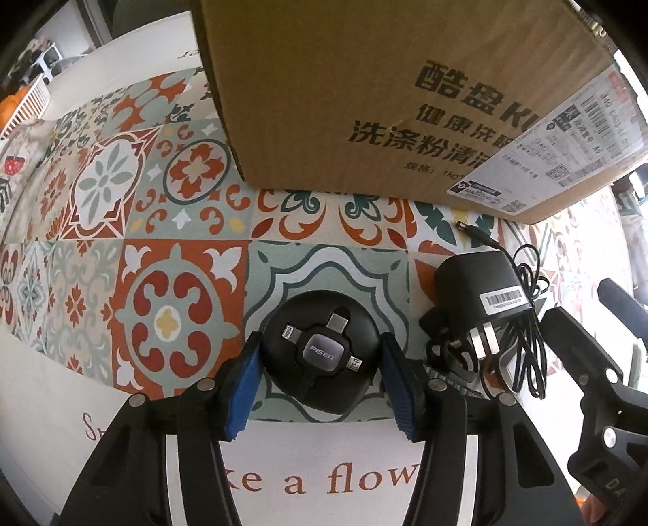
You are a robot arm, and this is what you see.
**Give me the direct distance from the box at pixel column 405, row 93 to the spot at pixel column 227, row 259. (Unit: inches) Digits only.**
4.7

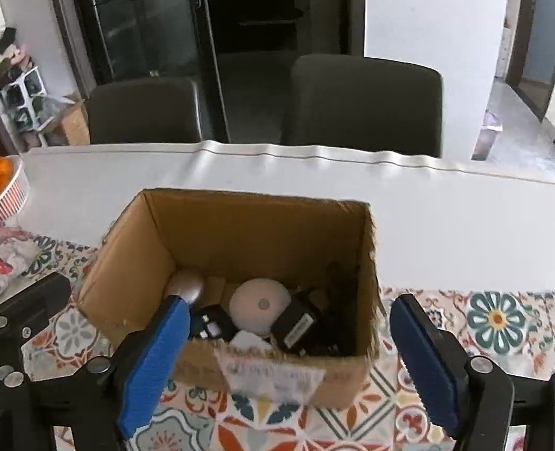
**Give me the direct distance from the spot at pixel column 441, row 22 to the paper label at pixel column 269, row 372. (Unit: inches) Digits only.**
53.9

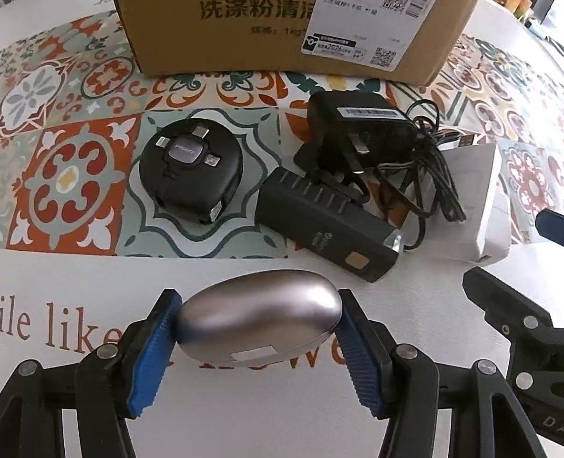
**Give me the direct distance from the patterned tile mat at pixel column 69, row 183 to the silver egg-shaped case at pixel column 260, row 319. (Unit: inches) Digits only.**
6.0

